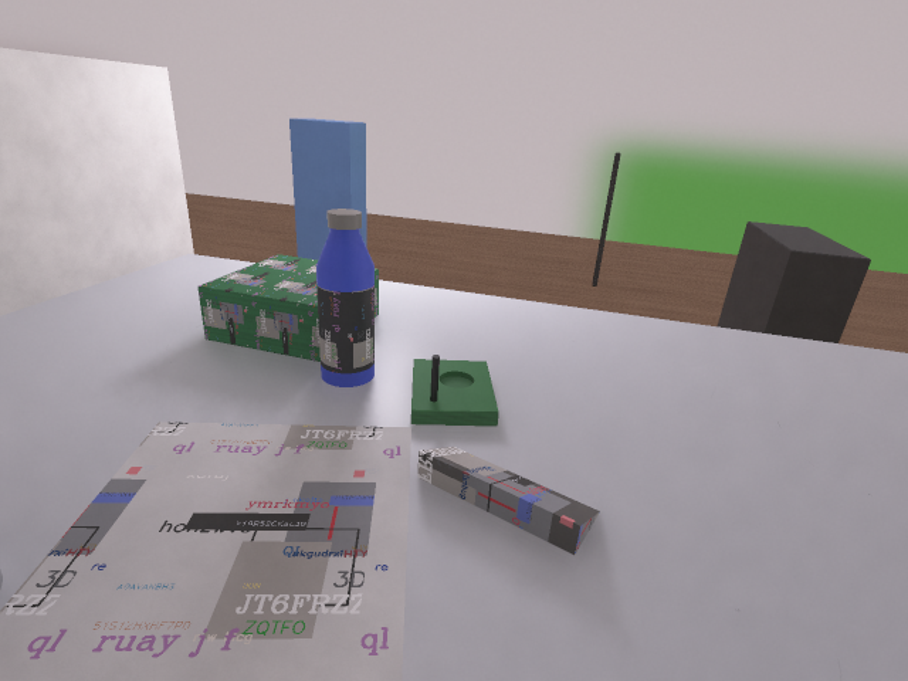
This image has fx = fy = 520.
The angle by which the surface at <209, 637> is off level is 0 deg.
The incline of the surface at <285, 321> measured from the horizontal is 90 deg.
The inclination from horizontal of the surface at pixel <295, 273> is 0 deg.
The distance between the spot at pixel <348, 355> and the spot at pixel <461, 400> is 11.7 centimeters.
